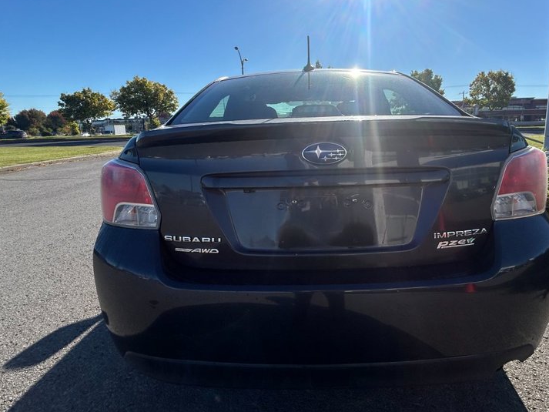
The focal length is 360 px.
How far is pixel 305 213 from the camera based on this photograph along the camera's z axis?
1303mm

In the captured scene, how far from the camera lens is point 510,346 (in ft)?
4.35

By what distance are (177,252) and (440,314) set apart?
3.16 ft

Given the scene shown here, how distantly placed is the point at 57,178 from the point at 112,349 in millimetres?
9273

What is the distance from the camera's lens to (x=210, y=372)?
1.38 m

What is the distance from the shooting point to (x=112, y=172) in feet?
4.85

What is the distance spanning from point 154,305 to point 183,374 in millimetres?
288

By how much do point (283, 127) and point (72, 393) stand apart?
1709 millimetres

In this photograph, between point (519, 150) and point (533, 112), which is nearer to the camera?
point (519, 150)

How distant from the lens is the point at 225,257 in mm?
1351

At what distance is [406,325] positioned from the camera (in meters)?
1.28

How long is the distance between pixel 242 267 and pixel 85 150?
2235 centimetres

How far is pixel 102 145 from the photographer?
85.6 ft

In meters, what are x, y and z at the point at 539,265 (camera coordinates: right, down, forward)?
(0.97, 0.21, 1.30)

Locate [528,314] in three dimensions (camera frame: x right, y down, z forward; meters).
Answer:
(0.93, 0.39, 1.31)

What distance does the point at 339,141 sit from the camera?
51.0 inches

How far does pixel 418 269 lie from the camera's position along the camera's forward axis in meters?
1.31

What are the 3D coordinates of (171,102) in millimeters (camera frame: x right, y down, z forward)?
(-16383, -16664, 57959)

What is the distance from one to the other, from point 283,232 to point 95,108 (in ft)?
229

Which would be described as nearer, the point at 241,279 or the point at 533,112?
the point at 241,279

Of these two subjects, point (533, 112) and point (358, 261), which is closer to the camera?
point (358, 261)
